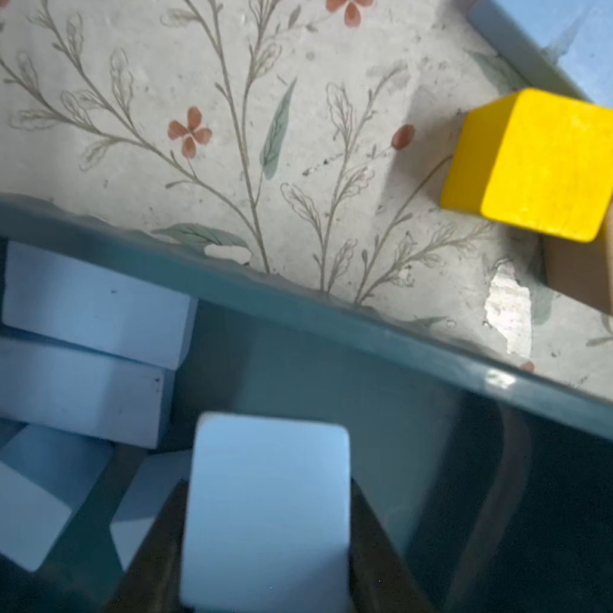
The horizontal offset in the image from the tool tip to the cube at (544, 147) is 6.4 centimeters to the right.
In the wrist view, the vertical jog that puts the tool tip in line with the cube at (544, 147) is 6.9 centimeters up.
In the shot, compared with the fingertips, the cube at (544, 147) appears higher.
